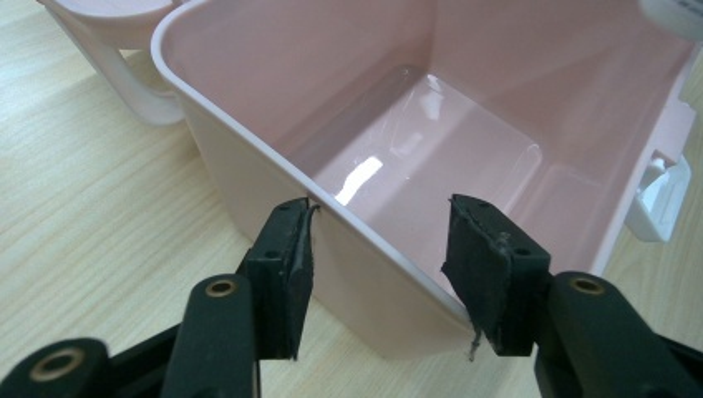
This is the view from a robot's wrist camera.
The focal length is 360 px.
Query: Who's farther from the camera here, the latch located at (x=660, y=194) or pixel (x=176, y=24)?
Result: The latch located at (x=660, y=194)
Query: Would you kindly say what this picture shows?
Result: It shows a black two-fingered gripper at the rim of a pale pink plastic container on a light wood-grain surface.
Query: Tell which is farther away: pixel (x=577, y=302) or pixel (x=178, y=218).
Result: Pixel (x=178, y=218)
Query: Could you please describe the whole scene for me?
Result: A pale pink plastic bin, empty as far as can be seen, sits on a light wood-grain surface, with a white latch-like piece on its right side and a pale pink looped part at the upper left. Two black gripper fingers reach in from the bottom of the view, near the bin's rim. Part of a whitish object is also visible at the top right corner.
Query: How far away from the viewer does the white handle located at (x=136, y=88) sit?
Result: 19.2 centimetres
